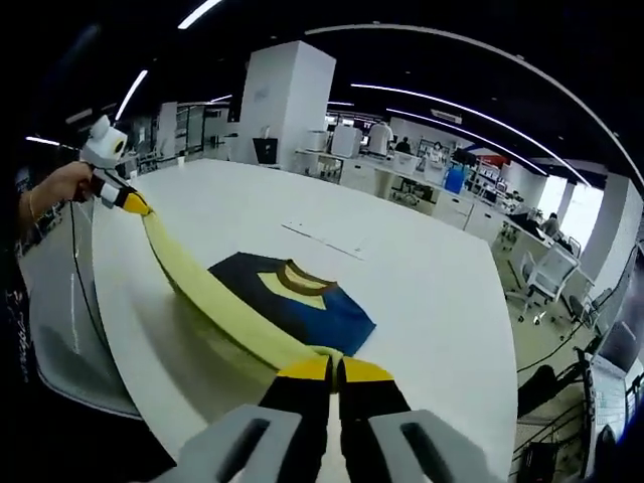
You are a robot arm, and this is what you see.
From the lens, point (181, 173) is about 110.8 cm away.
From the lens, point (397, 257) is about 58.5 cm away.
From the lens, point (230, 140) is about 284.7 cm away.
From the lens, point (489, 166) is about 438.5 cm away.
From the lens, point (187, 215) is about 60.4 cm away.
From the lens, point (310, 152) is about 246.5 cm away.
